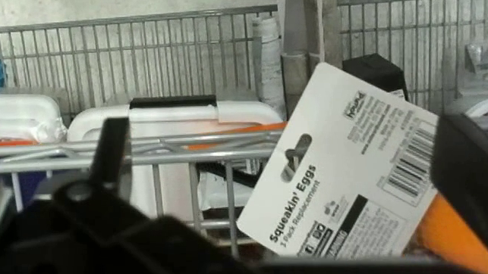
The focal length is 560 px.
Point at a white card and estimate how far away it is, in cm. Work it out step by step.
Pixel: (338, 170)
Edge pixels: (277, 143), (422, 218)
Span in pixels = sqrt((422 - 277)^2 + (218 - 143)^2) = 163 px
Physical span ≈ 7.5 cm
Distance = focal length * physical span / span in pixels = 560 * 7.5 / 163 = 25.8 cm
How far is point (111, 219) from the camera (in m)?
0.10
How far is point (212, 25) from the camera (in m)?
0.94
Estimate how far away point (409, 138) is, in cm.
25.9
